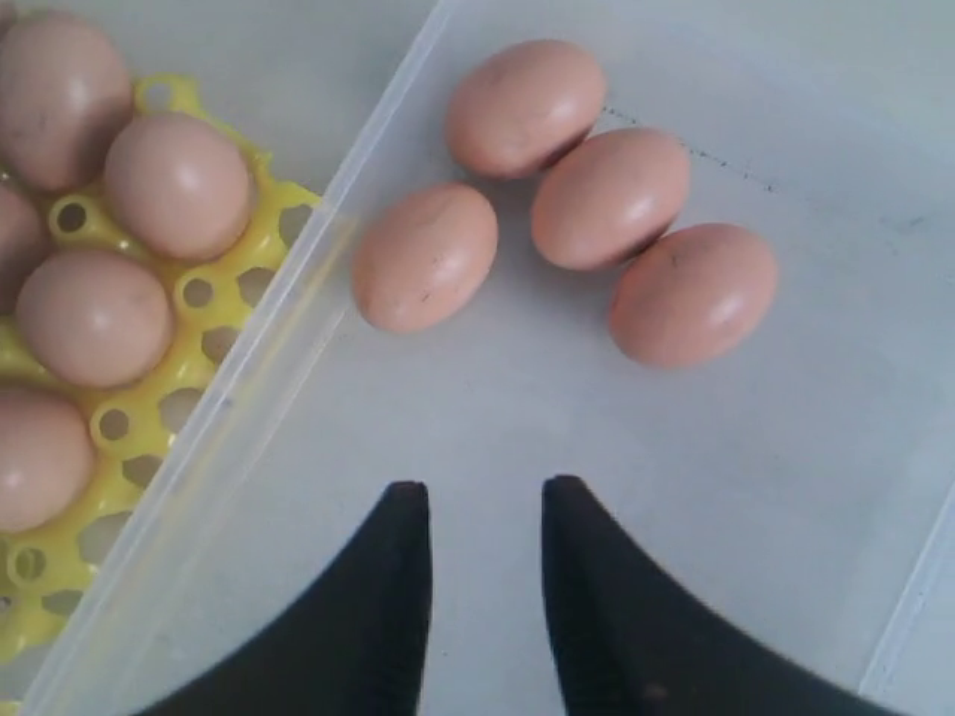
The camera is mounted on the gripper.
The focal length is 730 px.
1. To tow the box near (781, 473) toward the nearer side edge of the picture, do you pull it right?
yes
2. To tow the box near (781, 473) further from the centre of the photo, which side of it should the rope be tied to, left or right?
right
